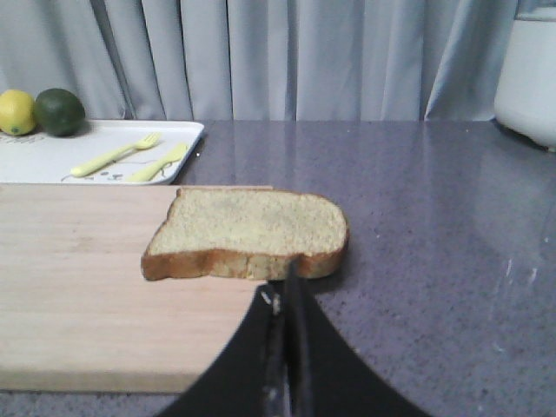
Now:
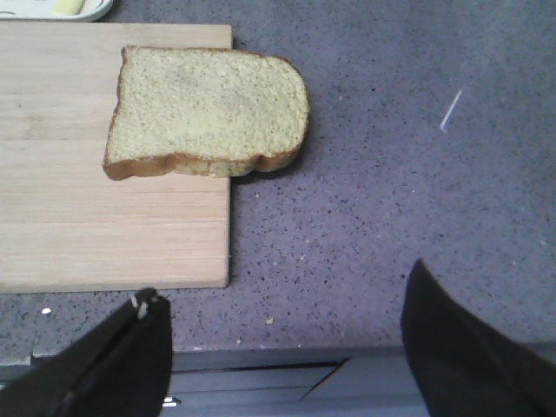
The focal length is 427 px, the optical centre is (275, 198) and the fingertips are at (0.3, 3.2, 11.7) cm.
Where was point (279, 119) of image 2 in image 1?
[319, 231]
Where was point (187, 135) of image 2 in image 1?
[228, 238]
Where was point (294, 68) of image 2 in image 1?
[330, 201]
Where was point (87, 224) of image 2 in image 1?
[111, 315]
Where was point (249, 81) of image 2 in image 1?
[289, 207]
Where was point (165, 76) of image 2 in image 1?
[212, 204]
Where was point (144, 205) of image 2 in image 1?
[175, 300]
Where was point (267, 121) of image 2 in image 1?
[306, 231]
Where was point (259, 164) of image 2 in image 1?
[299, 266]
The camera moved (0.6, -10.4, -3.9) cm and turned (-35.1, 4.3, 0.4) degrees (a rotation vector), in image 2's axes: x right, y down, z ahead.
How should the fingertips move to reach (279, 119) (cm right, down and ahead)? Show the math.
Match in image 1: (319, 231)
Lens distortion: small
With the camera's turn undone = (319, 231) rotated by (35.1, -4.3, -0.4) degrees = (289, -55)
Shift in y = -55 - 119 = -174 px
Pixels from centre = -55 - 198 = -253 px
Depth = (focal length * move down - pixels from centre * move ahead) / shift = (427 * (-10.4) - (-253) * (-3.9)) / (-174) = (-4440.8 - 986.7) / (-174) = -5427.5 / (-174) = 31.2 cm
Right of the camera = (x - centre x) * depth / focal length = (279 - 275) * 31.2 / 427 = 0.3 cm
Down from the camera = (y - centre y) * depth / focal length = (119 - 198) * 31.2 / 427 = -5.8 cm
Offset = (right, down, depth) - fingertips = (0.3, -5.8, 31.2) - (0.3, 3.2, 11.7) = (0.0, -9.0, 19.5) cm
Would the fingertips close on that exact spot? no
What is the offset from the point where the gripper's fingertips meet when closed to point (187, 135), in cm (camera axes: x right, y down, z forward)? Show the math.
Match in image 1: (228, 238)
Lens distortion: small
With the camera's turn undone = (228, 238) rotated by (35.1, -4.3, -0.4) degrees = (184, -47)
Shift in y = -47 - 135 = -182 px
Pixels from centre = -47 - 198 = -245 px
Depth = (focal length * move down - pixels from centre * move ahead) / shift = (427 * (-10.4) - (-245) * (-3.9)) / (-182) = (-4440.8 - 955.5) / (-182) = -5396.3 / (-182) = 29.7 cm
Right of the camera = (x - centre x) * depth / focal length = (187 - 275) * 29.7 / 427 = -6.1 cm
Down from the camera = (y - centre y) * depth / focal length = (135 - 198) * 29.7 / 427 = -4.4 cm
Offset = (right, down, depth) - fingertips = (-6.1, -4.4, 29.7) - (0.3, 3.2, 11.7) = (-6.4, -7.6, 18.0) cm
Would the fingertips close on that exact spot? no
